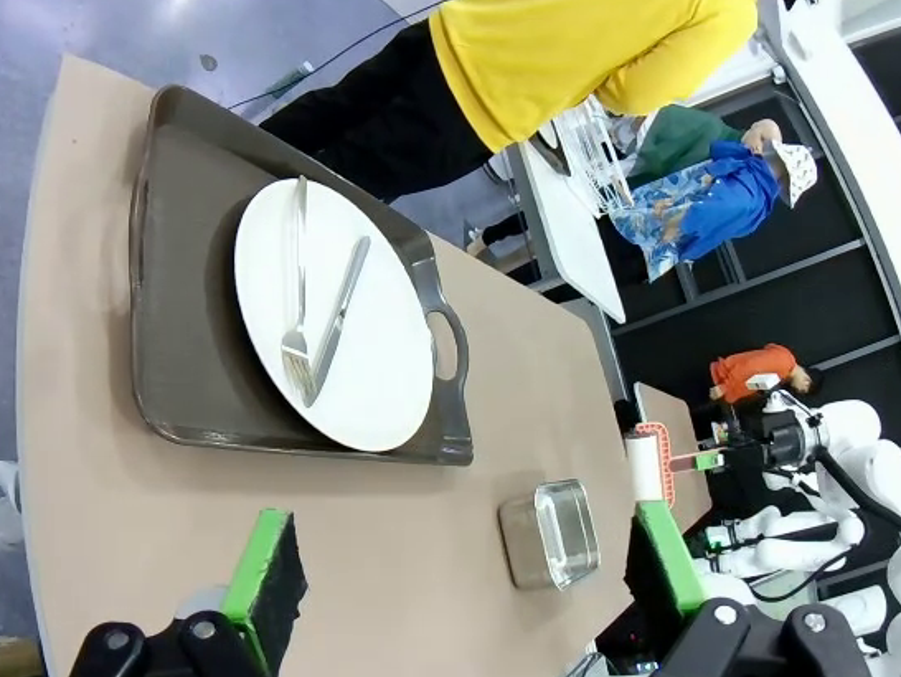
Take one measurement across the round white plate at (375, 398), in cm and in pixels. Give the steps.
Actual span ≈ 25.0 cm
Edges: (268, 187), (398, 445)
Apparent span = √((398 - 268)² + (445 - 187)²) = 289 px
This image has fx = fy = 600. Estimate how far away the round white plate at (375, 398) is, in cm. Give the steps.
Depth = focal length · actual span / apparent span = 600 · 25.0 / 289 = 51.9 cm
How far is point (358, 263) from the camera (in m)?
0.573
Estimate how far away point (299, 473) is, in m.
0.441
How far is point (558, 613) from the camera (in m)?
0.735
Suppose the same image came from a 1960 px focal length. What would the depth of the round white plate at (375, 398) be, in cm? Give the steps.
Depth = focal length · actual span / apparent span = 1960 · 25.0 / 289 = 169.6 cm
